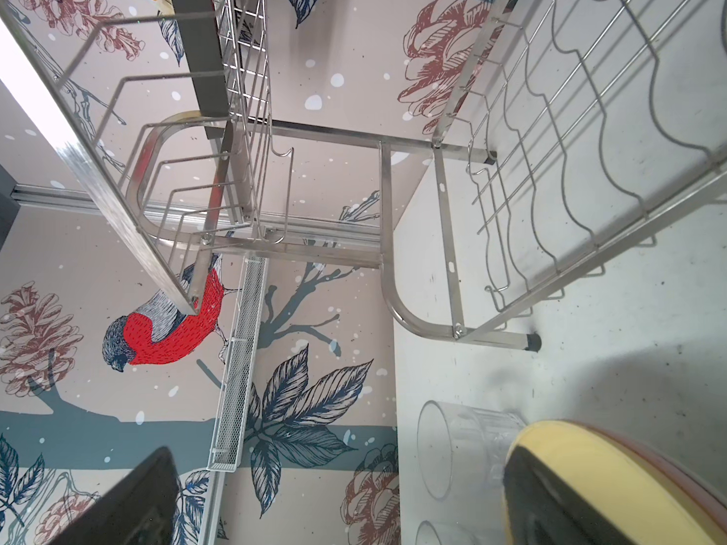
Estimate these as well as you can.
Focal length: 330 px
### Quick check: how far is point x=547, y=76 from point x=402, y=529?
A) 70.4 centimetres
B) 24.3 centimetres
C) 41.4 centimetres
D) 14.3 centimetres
A

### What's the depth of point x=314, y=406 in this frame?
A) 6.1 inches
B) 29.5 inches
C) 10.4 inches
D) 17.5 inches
B

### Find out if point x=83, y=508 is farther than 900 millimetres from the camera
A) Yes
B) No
B

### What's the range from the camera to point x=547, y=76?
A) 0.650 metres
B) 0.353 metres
B

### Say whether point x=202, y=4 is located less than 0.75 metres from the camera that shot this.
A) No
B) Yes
B

